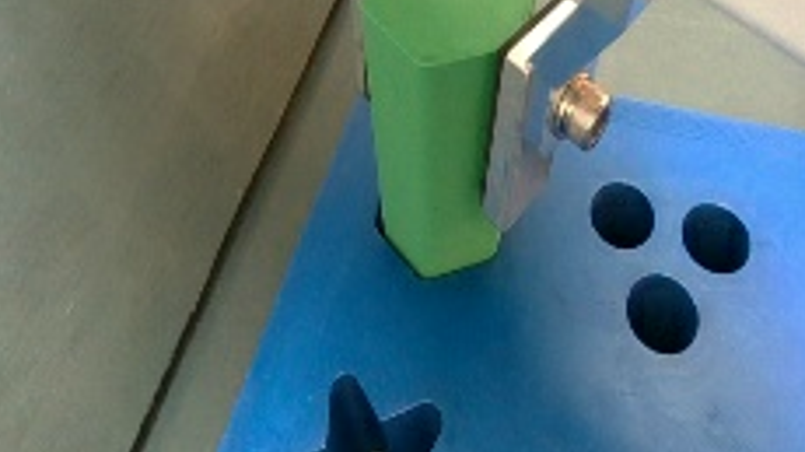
Judging by the image, how wide do you think the screw at (579,110) is? Tell me briefly.
=> It's about 11 millimetres across.
How far is the screw at (579,110) from me, looking through this camera? Tell me briefly.
=> 110 millimetres, roughly.
